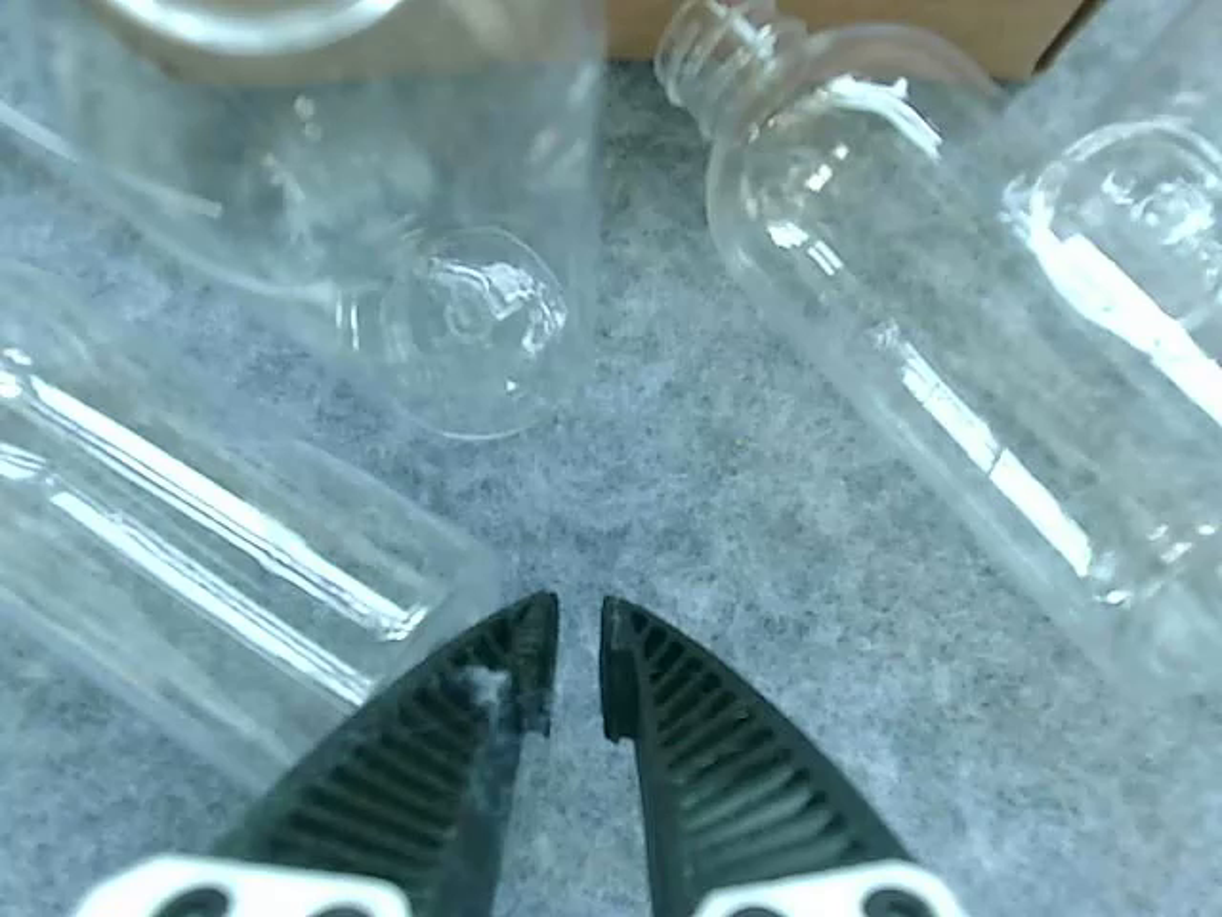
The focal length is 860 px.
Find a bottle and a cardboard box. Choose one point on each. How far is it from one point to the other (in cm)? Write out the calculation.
Bottle: pixel (239, 587), depth ≈ 13.8 cm
Cardboard box: pixel (1016, 37), depth ≈ 14.0 cm
Offset across the image ≈ 15.4 cm
Depth offset = 14.0 − 13.8 = 0.2 cm
Total distance = √(offset across the image² + depth offset²) = √(15.4² + 0.2²) = 15.4 cm
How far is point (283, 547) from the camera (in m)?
0.139
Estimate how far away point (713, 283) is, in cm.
14.4
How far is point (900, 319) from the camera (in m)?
0.141
